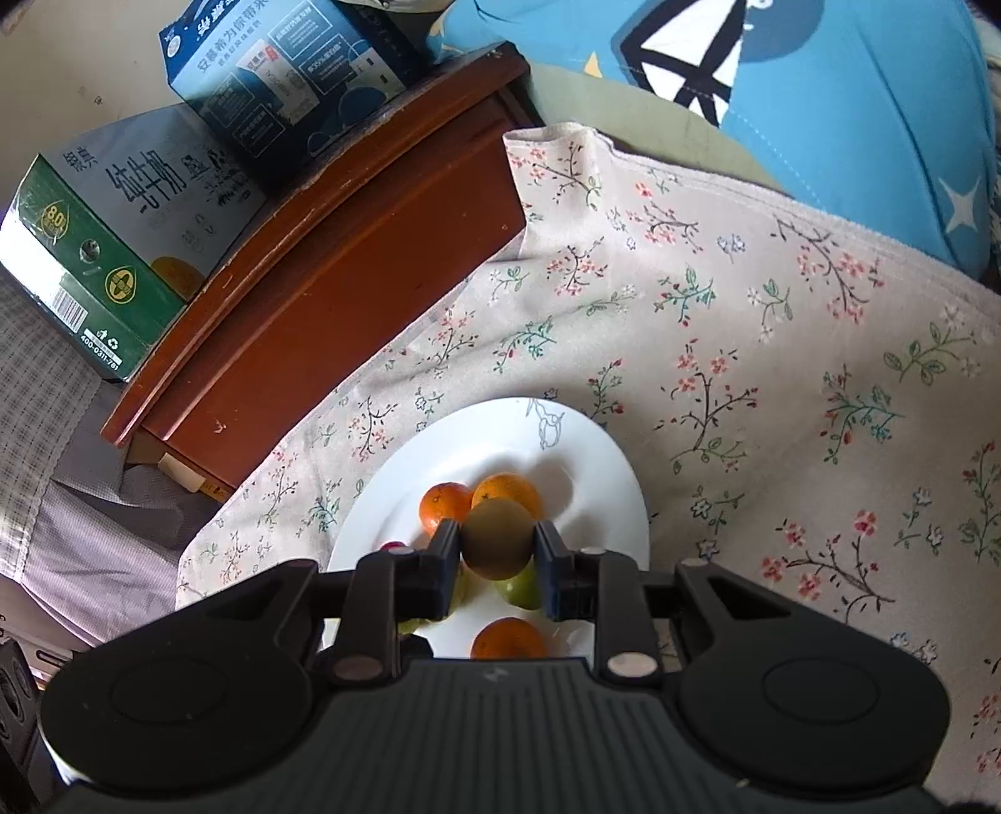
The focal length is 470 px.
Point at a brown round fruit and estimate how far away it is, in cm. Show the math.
Position in the image: (495, 538)
Opposite edges: (494, 580), (498, 498)
Size in the image = √((498 - 494)² + (580 - 498)²) = 82 px
True size ≈ 2.5 cm
Depth = focal length · true size / size in the image = 470 · 2.5 / 82 = 14.3 cm
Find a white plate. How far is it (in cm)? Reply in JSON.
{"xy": [582, 476], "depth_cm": 22.7}
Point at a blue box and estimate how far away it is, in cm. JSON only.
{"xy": [279, 77], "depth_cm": 38.1}
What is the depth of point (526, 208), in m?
0.341
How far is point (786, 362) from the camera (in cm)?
19.9
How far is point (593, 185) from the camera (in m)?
0.300
